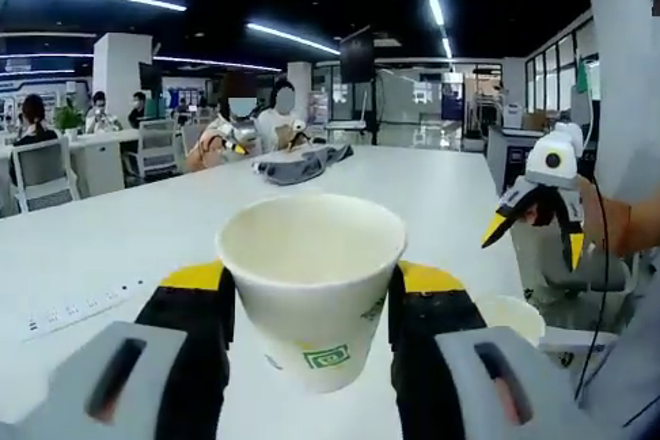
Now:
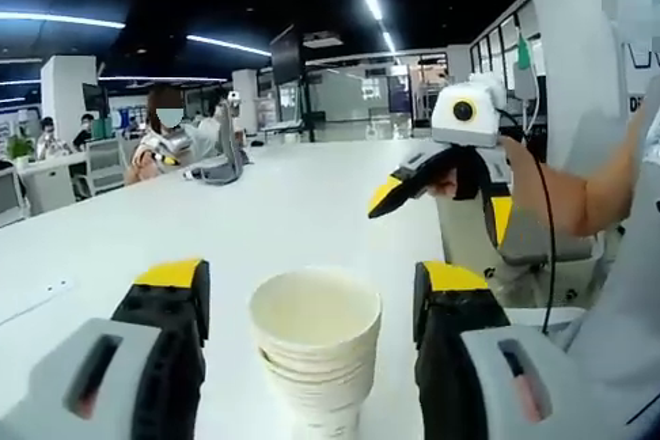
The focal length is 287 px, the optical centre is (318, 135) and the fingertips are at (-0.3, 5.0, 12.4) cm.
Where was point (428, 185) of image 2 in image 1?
[518, 217]
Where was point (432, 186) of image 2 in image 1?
[520, 217]
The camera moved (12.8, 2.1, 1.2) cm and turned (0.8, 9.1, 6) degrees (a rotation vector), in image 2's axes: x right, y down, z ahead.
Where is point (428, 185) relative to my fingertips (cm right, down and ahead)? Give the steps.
Same point in image 1: (518, 217)
Lens distortion: too large to triangulate
Estimated depth ≈ 31.4 cm
Right of the camera ≈ 12.8 cm
Down from the camera ≈ 5.8 cm
Offset = (right, down, depth) - fingertips = (12.8, 5.8, 31.4) - (-0.3, 5.0, 12.4) = (13.1, 0.8, 19.0) cm
Between the fingers? no
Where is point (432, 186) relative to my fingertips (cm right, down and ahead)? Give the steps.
Same point in image 1: (520, 217)
Lens distortion: too large to triangulate
Estimated depth ≈ 32.6 cm
Right of the camera ≈ 13.9 cm
Down from the camera ≈ 6.2 cm
Offset = (right, down, depth) - fingertips = (13.9, 6.2, 32.6) - (-0.3, 5.0, 12.4) = (14.2, 1.2, 20.2) cm
Between the fingers? no
